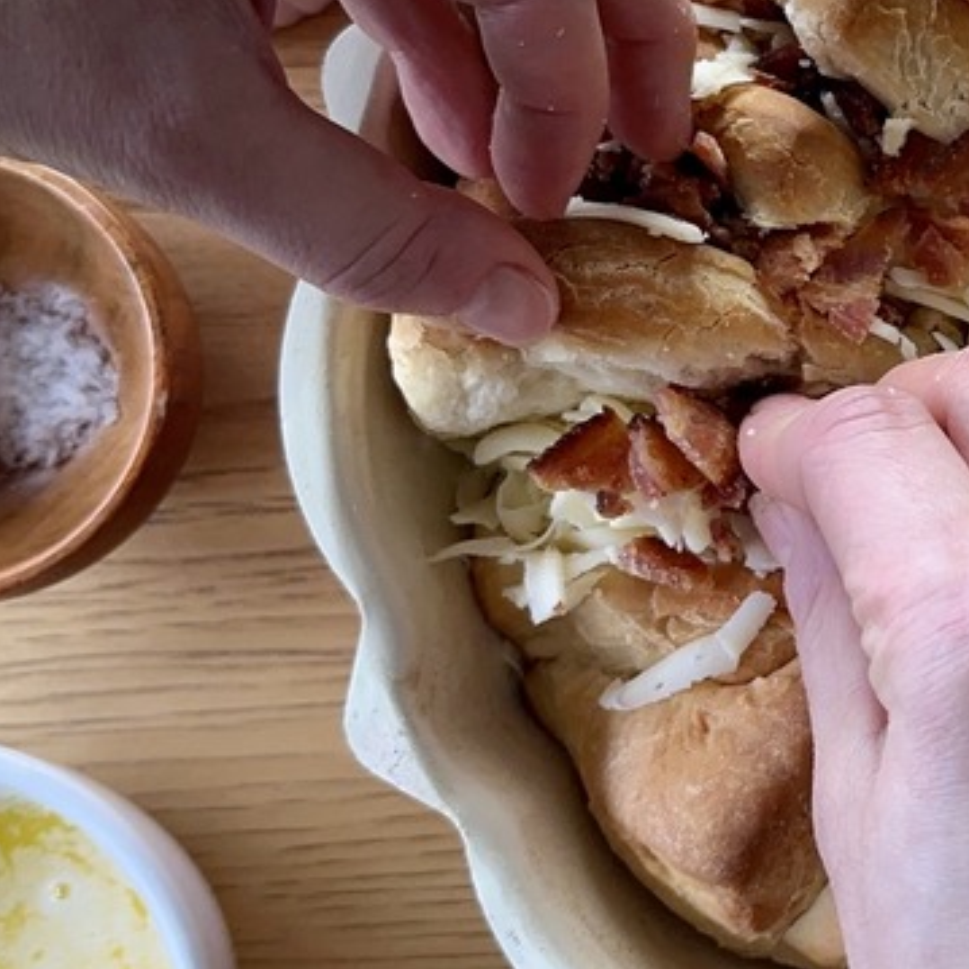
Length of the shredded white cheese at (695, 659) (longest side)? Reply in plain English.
around 3.3 centimetres
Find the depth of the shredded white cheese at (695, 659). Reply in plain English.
I'd estimate 45.4 centimetres.
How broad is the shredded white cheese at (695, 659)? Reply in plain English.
The shredded white cheese at (695, 659): about 0.7 centimetres.
